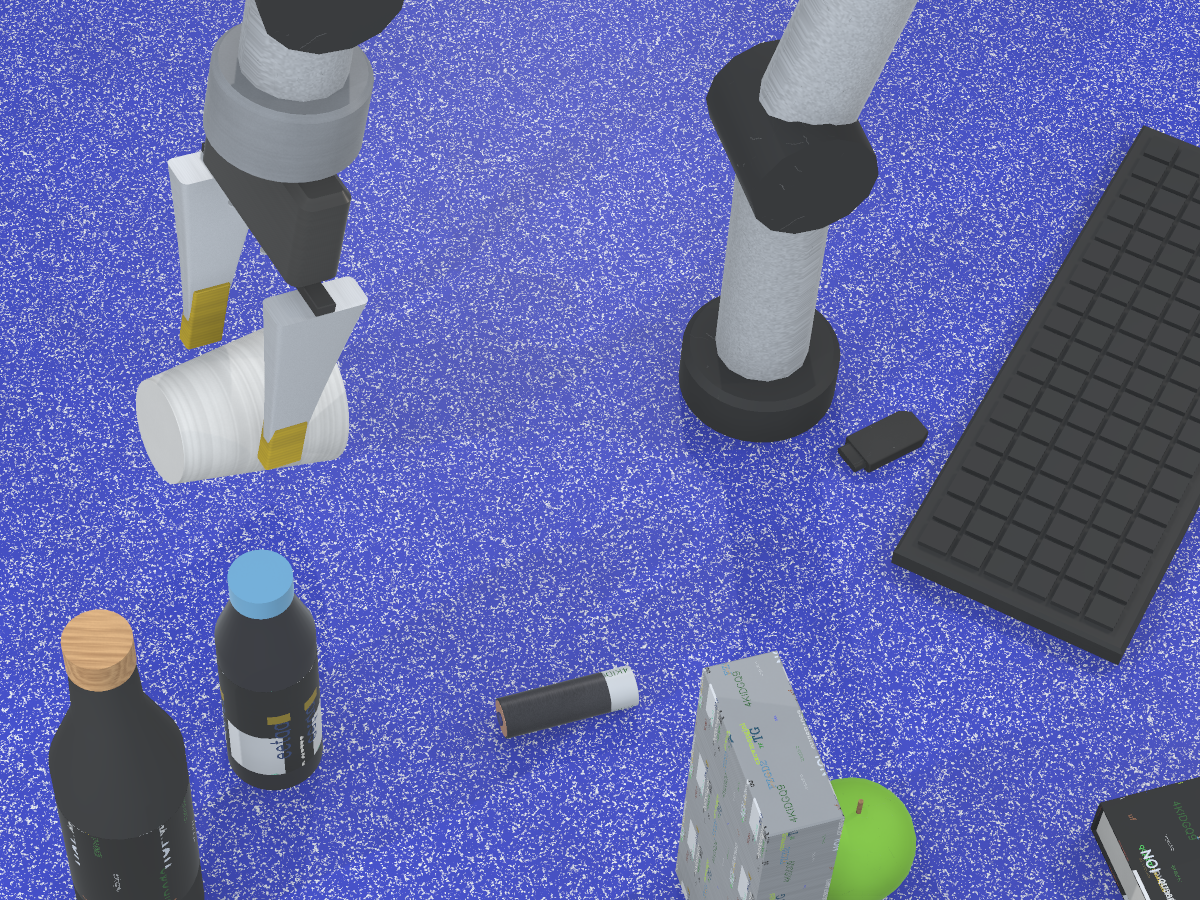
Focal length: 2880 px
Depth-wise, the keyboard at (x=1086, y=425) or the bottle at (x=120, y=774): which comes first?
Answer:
the bottle
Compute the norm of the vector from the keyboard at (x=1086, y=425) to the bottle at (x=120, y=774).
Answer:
2 feet
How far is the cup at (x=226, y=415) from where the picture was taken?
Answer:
5 feet
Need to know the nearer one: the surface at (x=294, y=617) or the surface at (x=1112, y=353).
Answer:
the surface at (x=294, y=617)
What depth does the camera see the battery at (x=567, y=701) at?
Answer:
5 feet
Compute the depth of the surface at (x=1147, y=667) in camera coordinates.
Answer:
5 feet
